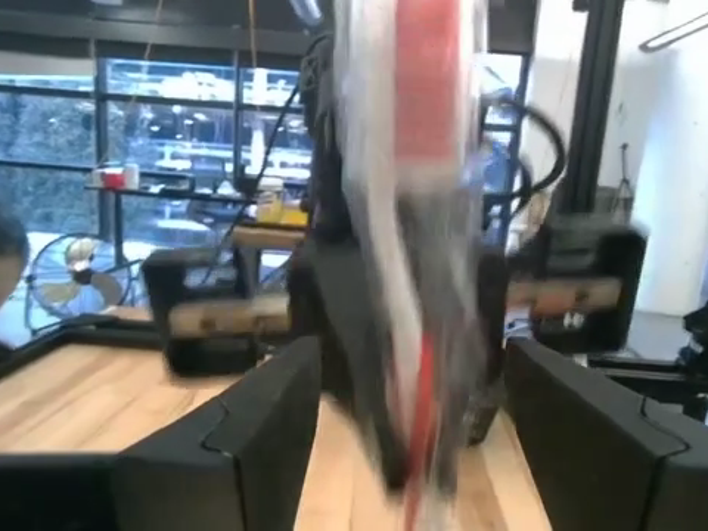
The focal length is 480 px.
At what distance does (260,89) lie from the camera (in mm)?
4325

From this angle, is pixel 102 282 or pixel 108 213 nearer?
pixel 102 282

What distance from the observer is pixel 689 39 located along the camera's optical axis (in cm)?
343.5

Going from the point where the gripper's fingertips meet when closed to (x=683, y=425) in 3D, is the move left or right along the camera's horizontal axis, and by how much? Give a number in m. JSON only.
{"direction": "right", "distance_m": 0.030}

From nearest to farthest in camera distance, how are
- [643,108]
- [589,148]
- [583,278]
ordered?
1. [583,278]
2. [589,148]
3. [643,108]

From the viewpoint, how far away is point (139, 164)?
4537mm

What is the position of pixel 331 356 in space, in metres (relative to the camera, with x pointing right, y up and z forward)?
(-0.007, -0.028, 0.150)

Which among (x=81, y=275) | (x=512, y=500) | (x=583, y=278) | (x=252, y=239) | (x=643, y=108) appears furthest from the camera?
(x=643, y=108)

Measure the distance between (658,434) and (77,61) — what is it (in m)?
5.40

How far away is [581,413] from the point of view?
7.2 cm

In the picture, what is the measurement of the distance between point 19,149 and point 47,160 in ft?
0.90

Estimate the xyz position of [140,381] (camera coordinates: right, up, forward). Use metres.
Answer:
(-0.277, -0.151, 0.633)

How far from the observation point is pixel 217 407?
2.71 inches

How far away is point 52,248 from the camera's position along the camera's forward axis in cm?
323.7

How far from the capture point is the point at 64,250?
10.665 feet

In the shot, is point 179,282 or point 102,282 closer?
point 179,282

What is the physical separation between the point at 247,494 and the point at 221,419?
0.035 ft

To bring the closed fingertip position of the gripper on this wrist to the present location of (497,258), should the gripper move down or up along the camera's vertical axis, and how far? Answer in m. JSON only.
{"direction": "up", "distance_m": 0.022}

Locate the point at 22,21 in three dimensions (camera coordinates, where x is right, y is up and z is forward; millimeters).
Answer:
(-2957, 2184, 4407)

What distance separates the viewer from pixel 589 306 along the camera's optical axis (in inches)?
7.01

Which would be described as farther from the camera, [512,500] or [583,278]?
[512,500]

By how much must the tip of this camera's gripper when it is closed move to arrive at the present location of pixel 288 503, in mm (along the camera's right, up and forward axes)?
(-26, -19, -30)

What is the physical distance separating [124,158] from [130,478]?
200.29 inches

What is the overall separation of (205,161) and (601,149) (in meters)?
4.27

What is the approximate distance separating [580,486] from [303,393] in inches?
1.89

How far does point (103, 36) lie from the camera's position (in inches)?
172.41

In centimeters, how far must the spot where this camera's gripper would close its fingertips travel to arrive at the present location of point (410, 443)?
2.4
